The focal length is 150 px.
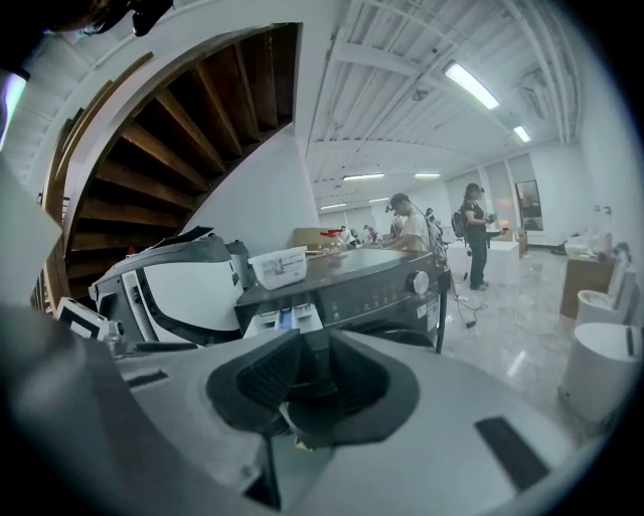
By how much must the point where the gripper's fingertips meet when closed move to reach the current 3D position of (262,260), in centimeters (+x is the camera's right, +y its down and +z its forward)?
(-12.9, -4.8, 26.3)

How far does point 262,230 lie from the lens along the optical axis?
1.622 meters

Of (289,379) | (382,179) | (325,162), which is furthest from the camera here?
(382,179)

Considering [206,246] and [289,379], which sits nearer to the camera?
[289,379]

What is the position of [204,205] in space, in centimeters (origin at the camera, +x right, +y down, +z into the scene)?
(-121.7, -58.3, 139.9)

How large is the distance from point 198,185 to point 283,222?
3.170 feet

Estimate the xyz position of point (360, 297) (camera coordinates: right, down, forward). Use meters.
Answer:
(0.105, 0.093, 0.345)

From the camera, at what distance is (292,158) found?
1.625m

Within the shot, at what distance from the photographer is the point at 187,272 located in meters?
0.425

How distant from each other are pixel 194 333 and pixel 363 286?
56.9 cm

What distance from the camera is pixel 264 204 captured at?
159.4cm

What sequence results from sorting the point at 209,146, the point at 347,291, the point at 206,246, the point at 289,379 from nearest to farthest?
the point at 289,379 < the point at 347,291 < the point at 206,246 < the point at 209,146

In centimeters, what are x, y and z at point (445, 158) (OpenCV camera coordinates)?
(347.9, -268.7, 293.0)

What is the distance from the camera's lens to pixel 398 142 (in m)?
2.335

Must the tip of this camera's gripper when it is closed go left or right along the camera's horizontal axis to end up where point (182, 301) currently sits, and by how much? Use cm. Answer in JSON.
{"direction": "left", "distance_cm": 44.3}

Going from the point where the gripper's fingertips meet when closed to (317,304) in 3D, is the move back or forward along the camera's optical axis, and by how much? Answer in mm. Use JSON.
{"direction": "forward", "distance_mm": 232}

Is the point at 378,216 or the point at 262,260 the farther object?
the point at 378,216

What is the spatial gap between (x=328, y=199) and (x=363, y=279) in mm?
3964

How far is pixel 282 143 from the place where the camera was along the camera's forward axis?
1542mm

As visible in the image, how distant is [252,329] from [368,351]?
0.308m

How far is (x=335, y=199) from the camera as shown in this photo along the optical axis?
3.979 m

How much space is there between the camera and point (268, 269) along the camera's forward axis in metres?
0.381

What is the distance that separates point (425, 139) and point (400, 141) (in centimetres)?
55.6

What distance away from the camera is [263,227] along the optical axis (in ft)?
5.316

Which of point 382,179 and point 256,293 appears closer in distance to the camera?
point 256,293

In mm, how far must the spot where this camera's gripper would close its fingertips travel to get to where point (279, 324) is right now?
245

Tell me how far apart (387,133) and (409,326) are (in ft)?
9.997
